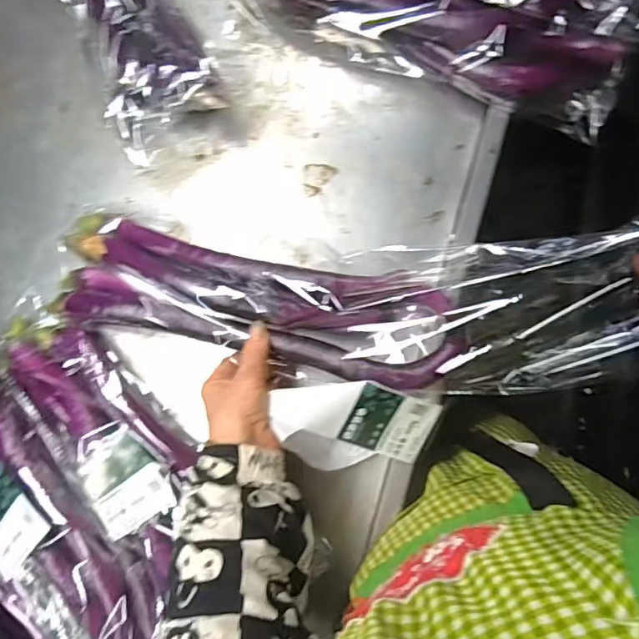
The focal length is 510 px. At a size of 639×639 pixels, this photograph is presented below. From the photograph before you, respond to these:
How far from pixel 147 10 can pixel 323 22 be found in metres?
0.180

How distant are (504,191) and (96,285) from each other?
0.768 meters

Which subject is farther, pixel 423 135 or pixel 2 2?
pixel 2 2

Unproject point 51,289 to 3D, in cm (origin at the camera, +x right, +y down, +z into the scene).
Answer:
(-28.6, -3.1, 55.3)

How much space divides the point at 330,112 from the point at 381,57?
0.074 m

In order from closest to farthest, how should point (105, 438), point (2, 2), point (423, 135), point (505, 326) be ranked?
point (505, 326) → point (105, 438) → point (423, 135) → point (2, 2)

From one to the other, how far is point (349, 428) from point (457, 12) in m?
0.399

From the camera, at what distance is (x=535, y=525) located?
0.999 ft

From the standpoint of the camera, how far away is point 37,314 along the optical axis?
0.541 meters

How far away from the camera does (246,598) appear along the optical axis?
347 mm

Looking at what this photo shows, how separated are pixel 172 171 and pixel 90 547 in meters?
0.369

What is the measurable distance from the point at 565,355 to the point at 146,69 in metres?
0.457

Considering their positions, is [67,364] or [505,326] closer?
[505,326]

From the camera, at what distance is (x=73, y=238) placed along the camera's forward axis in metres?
0.498

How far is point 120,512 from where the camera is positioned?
457mm

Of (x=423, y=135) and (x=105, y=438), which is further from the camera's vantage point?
(x=423, y=135)

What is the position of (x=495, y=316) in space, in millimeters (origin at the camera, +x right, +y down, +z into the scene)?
(148, -2, 428)

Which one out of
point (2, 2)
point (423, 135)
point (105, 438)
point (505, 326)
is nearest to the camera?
point (505, 326)

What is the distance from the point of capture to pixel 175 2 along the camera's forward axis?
559 millimetres

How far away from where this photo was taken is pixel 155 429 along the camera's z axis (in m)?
0.480

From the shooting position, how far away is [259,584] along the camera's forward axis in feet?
1.171

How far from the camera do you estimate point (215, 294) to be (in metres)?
0.477

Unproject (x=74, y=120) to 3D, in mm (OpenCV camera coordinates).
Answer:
(-265, -215, 564)
